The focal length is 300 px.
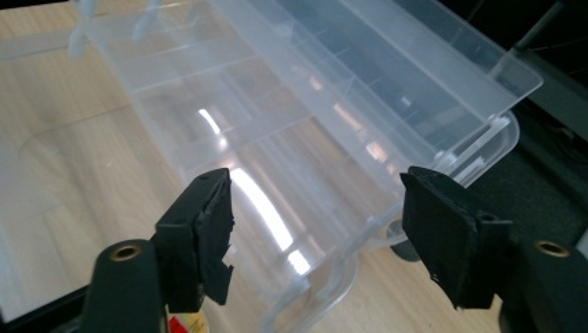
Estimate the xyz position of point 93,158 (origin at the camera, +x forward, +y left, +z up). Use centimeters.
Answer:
(31.7, 21.1, 0.9)

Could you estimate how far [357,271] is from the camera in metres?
0.303

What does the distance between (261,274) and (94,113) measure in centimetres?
26.8

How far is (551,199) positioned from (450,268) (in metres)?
1.672

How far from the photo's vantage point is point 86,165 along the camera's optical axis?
1.019 feet

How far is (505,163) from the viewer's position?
1.395 metres

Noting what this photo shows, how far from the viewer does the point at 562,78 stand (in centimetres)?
118.5

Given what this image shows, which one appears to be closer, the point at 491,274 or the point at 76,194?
the point at 491,274

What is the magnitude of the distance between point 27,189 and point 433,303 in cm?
41.6

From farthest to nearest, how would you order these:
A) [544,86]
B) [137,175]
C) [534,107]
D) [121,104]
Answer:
[534,107] > [544,86] > [121,104] > [137,175]

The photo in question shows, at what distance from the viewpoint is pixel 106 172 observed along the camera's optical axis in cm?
31.1

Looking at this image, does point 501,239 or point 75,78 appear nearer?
point 501,239

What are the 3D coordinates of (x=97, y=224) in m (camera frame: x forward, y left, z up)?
(0.282, 0.184, -0.053)

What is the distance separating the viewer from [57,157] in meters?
0.310

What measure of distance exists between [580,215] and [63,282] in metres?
1.795

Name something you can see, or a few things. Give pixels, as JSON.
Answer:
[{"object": "divided trays", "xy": [312, 118]}]

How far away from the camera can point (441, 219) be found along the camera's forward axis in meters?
0.079

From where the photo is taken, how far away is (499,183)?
1.316 meters
